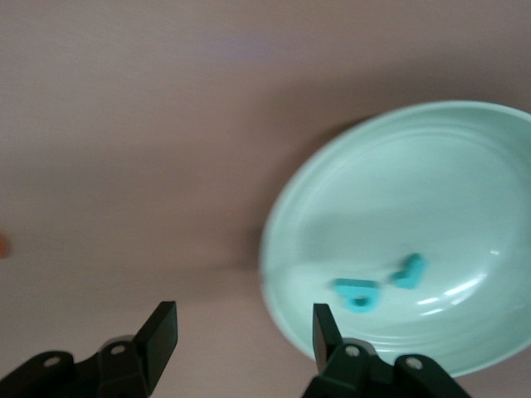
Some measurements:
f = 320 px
The straight-line distance between the gripper tips and the green plate at x=431, y=182 is 13.6 centimetres.
